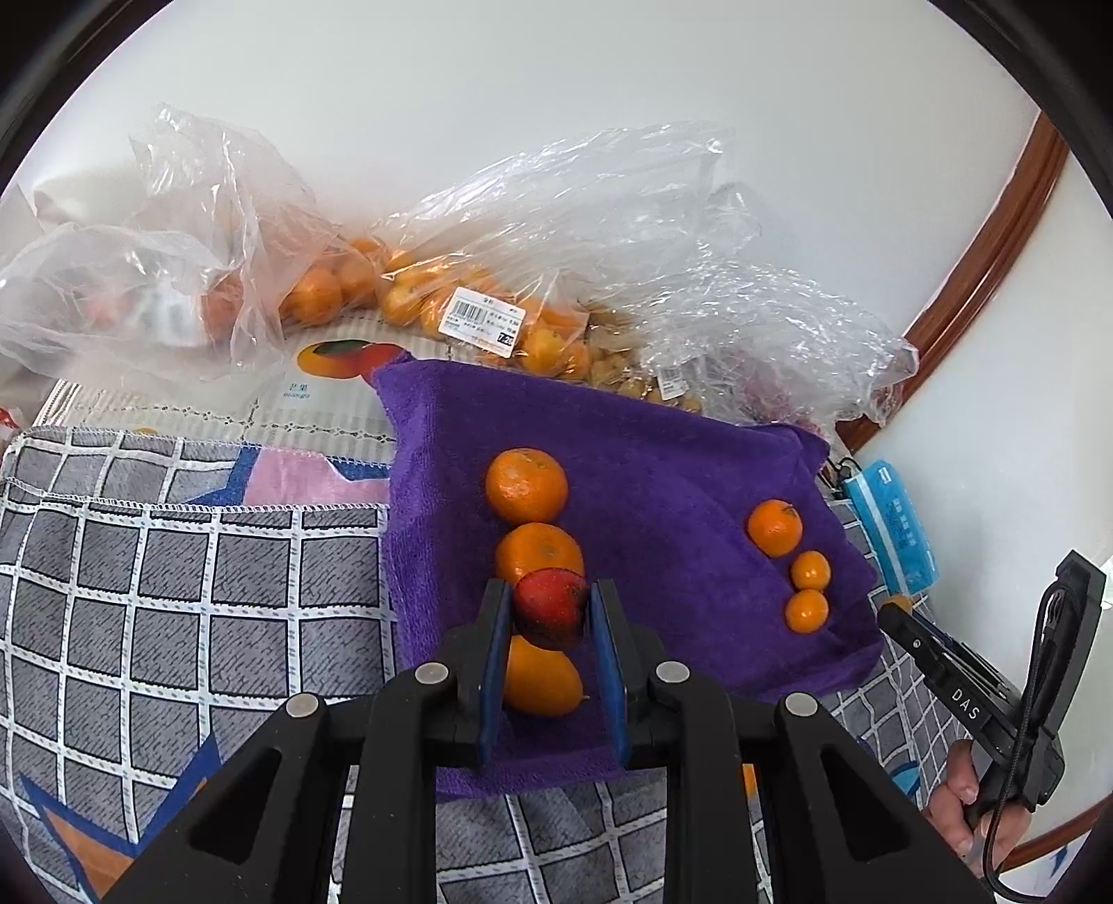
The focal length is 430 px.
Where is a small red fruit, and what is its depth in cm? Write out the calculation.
Pixel: (550, 612)
Edges: (541, 646), (554, 568)
Size in pixels = sqrt((554 - 541)^2 + (646 - 568)^2) = 79 px
Physical size ≈ 2.2 cm
Depth = focal length * physical size / size in pixels = 430 * 2.2 / 79 = 12.0 cm
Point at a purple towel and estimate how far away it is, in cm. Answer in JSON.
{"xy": [661, 473], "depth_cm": 29.5}
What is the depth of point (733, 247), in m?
0.314
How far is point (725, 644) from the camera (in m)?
0.231
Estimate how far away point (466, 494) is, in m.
0.202
